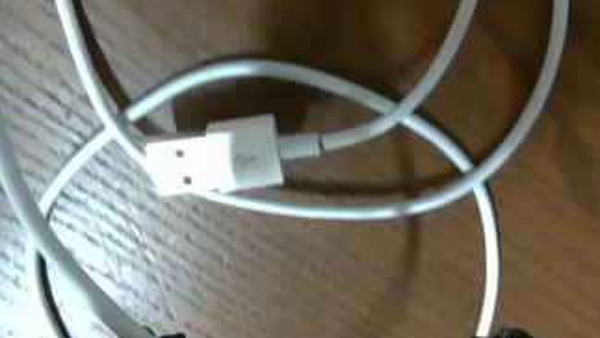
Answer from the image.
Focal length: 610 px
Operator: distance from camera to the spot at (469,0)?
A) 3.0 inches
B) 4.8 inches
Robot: B
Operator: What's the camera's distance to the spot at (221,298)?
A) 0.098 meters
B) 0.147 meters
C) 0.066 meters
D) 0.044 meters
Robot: B
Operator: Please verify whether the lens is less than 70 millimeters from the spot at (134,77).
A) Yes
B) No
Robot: B
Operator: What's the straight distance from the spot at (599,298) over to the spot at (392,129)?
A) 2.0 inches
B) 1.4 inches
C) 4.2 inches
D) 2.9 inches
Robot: D
